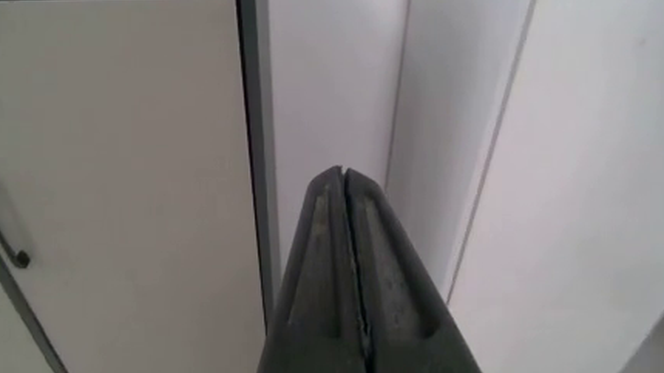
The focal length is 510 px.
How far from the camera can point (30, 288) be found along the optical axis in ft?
1.49

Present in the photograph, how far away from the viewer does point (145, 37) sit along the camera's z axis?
31.3 cm

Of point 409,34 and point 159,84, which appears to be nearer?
point 159,84

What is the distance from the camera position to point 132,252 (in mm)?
428

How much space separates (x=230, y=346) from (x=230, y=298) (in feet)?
0.26

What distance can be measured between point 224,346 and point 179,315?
0.07 meters

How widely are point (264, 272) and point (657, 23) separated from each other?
0.34m

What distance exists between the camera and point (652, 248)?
0.48 metres

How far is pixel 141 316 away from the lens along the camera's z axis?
48.6 cm

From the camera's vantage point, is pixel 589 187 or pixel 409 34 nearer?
pixel 589 187

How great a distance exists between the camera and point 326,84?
0.65 meters

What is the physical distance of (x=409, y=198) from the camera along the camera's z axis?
60.7cm

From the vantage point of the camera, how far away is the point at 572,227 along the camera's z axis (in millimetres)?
451

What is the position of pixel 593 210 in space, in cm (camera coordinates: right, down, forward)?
(21.8, 2.1, 44.1)

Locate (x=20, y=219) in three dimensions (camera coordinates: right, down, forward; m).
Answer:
(-0.254, 0.027, 0.399)

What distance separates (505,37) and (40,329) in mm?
494

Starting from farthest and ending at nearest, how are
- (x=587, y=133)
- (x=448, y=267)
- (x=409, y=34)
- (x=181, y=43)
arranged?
(x=409, y=34) → (x=448, y=267) → (x=587, y=133) → (x=181, y=43)

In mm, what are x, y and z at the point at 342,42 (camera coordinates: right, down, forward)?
(9, -170, 613)

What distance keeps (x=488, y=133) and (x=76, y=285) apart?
37.9cm

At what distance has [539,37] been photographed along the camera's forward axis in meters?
0.34

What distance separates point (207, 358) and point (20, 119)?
0.32 metres

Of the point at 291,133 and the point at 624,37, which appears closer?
the point at 624,37

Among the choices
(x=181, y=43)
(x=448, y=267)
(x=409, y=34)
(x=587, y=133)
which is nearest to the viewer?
(x=181, y=43)
